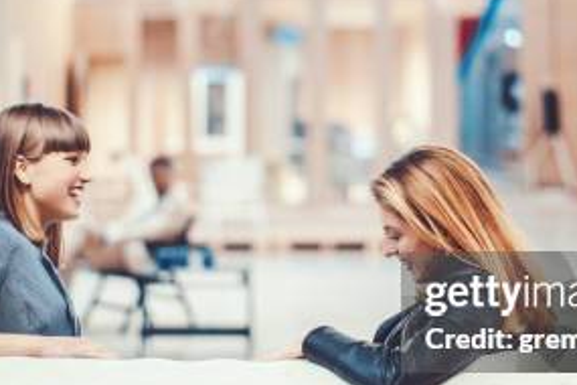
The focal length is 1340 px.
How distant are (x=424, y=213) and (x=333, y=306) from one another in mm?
7078

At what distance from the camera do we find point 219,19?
15912 mm

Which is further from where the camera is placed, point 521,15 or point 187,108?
point 521,15

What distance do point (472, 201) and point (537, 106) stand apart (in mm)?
17981

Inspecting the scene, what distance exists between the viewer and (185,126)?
1573 cm

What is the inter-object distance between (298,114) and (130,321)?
7235 millimetres

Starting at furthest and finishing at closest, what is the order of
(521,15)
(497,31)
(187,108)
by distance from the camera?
1. (497,31)
2. (521,15)
3. (187,108)

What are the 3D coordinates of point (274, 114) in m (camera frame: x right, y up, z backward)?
(-0.17, 0.91, -15.69)

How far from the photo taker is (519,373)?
94.5 inches

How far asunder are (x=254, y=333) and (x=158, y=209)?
0.97 m

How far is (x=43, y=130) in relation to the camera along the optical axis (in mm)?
2765

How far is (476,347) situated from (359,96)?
13134mm

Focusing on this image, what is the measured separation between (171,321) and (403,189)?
646 centimetres

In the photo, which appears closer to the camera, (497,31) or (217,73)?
(217,73)

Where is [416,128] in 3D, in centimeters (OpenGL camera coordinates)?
(143, 71, -1504)

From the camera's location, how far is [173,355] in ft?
24.7

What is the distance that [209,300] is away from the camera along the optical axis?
32.0ft

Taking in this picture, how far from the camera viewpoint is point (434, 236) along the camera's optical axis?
2441mm

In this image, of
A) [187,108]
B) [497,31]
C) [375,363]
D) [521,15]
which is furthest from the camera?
[497,31]

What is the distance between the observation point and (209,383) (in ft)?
7.89

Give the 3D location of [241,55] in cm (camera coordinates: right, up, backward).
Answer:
(-54, 159, -1561)

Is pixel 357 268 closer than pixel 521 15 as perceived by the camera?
Yes

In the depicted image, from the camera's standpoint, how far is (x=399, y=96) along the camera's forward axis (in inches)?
599
